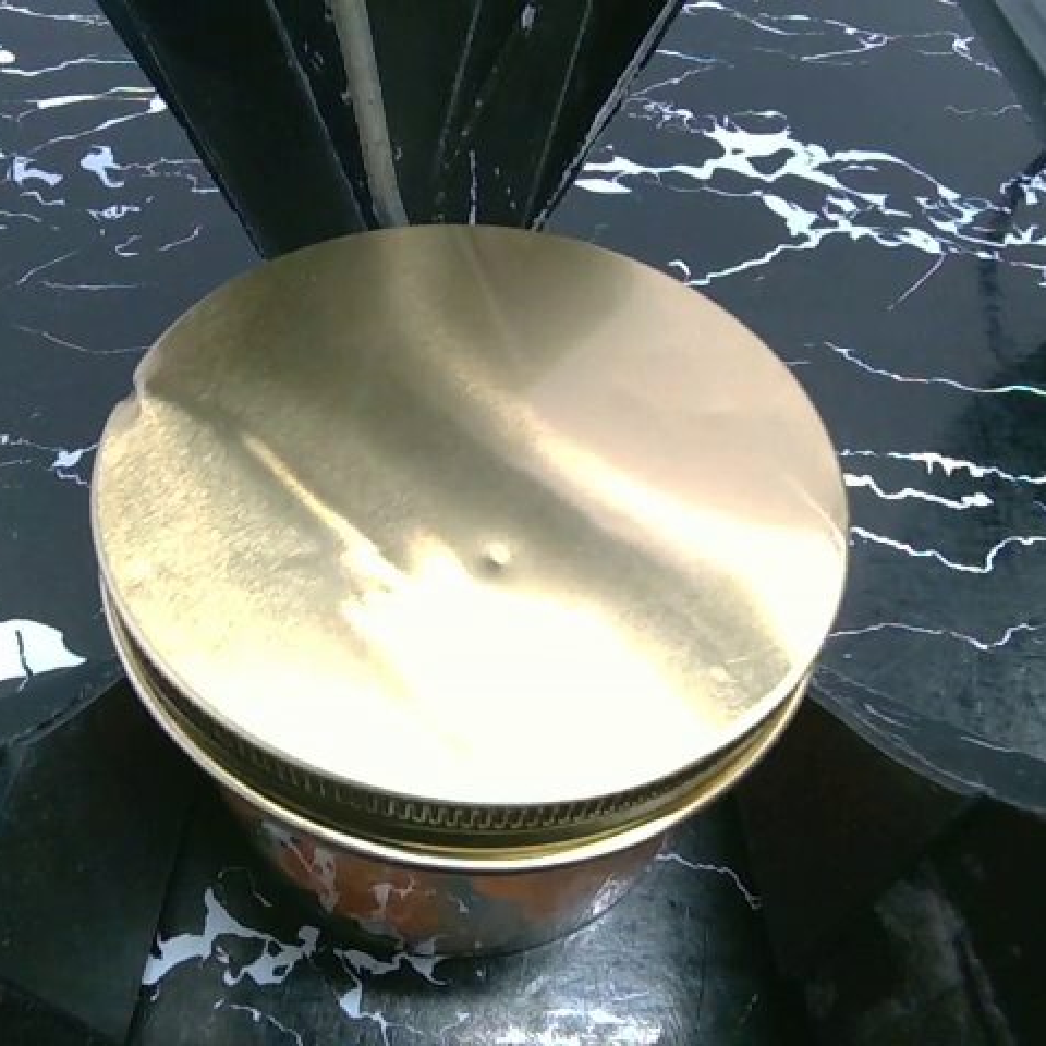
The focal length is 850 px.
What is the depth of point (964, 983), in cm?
7.5
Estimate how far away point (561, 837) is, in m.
0.078
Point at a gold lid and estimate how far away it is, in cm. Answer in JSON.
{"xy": [469, 517], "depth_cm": 8.7}
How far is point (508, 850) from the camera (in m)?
0.078
